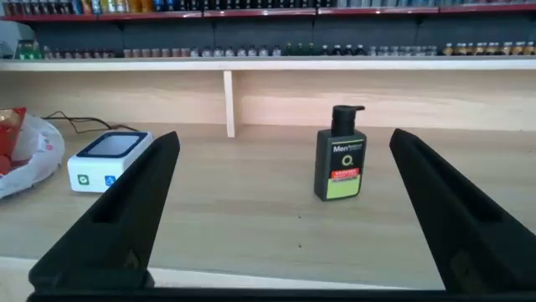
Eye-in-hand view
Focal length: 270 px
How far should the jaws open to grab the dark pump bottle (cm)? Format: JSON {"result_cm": 6.5}
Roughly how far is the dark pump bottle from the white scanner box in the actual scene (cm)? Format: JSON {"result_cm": 32.8}
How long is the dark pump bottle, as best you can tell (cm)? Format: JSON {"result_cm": 12.7}
